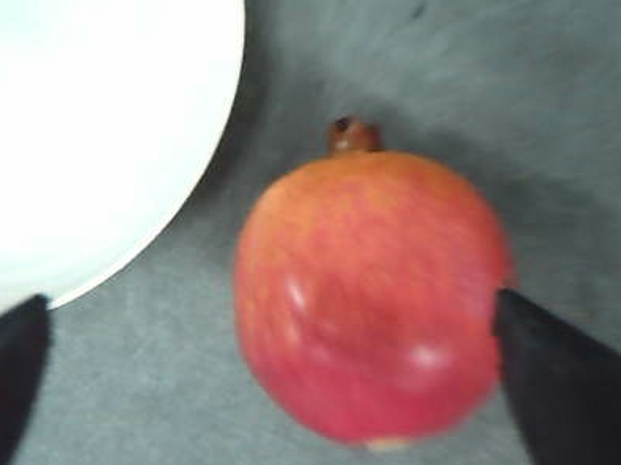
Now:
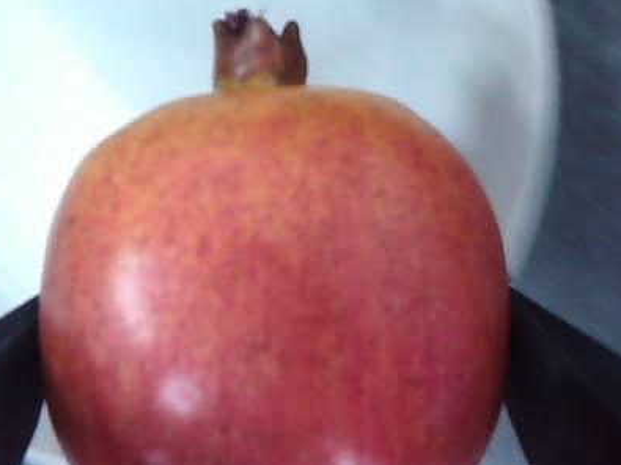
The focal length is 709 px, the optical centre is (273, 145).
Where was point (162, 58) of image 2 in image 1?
[1, 44]
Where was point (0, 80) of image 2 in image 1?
out of view
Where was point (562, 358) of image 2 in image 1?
on the gripper
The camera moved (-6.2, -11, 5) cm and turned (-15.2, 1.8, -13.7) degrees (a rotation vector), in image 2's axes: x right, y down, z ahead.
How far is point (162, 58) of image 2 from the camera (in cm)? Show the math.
Same point in image 1: (1, 44)
Lens distortion: small
Without the rotation = (1, 44) rotated by (15.2, -1.8, 13.7) degrees = (8, -235)
Shift in y = -235 − 58 = -293 px
Pixels from centre = -235 − 145 = -380 px
Depth = (focal length × move down − pixels from centre × move ahead) / shift = (709 × (-11) − (-380) × 5) / (-293) = (-7799 − (-1900)) / (-293) = -5899 / (-293) = 20.1 cm
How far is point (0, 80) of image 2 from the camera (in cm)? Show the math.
Same point in image 1: out of view, so can't triangulate
Estimated depth ≈ 20.9 cm
